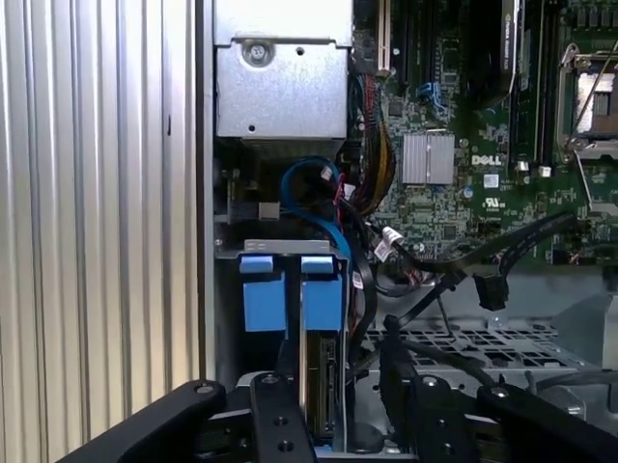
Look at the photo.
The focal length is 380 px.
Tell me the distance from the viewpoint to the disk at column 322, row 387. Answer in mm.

207 millimeters

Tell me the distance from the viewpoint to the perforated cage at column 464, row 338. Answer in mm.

326 millimeters

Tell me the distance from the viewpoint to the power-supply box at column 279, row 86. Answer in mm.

181 millimeters

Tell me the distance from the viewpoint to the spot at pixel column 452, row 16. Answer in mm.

319 millimeters

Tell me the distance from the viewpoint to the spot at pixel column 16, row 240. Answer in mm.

344 millimeters

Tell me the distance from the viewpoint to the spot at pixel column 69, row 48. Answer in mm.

334 millimeters

